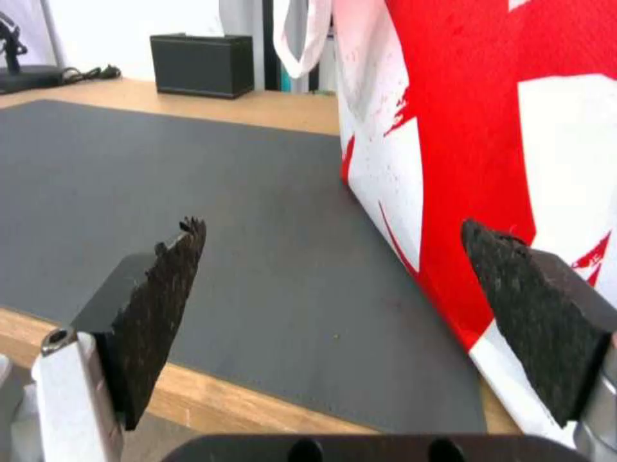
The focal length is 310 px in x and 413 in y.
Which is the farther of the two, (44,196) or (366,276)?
(44,196)

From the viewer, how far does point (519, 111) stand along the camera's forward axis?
0.459 ft

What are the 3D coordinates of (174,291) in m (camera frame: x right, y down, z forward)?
(-0.046, 0.015, 0.106)

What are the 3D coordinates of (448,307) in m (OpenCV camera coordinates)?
(0.091, 0.037, 0.206)

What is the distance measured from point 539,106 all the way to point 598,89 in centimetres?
1.8

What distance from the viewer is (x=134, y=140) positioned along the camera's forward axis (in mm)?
493

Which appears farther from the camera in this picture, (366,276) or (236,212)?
(236,212)

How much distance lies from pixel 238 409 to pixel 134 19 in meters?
0.93

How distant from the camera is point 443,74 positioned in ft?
0.56

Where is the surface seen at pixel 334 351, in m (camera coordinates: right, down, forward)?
(0.017, 0.061, 0.213)

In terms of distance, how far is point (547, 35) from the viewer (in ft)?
0.41

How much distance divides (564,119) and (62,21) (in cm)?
120.5

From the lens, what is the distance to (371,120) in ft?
0.80

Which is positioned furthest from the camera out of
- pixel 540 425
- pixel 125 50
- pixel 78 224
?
pixel 125 50

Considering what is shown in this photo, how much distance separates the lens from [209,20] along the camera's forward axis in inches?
28.00

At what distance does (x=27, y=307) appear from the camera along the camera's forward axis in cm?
23.6

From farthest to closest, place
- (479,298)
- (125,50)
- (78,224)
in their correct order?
(125,50) → (78,224) → (479,298)

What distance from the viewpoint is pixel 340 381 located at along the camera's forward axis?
19.7cm

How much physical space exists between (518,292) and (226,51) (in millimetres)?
699

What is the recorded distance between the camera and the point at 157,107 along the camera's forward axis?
647mm

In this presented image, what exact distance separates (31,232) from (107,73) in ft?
2.33

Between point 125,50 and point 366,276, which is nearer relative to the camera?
point 366,276

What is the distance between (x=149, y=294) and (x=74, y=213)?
1.044 ft
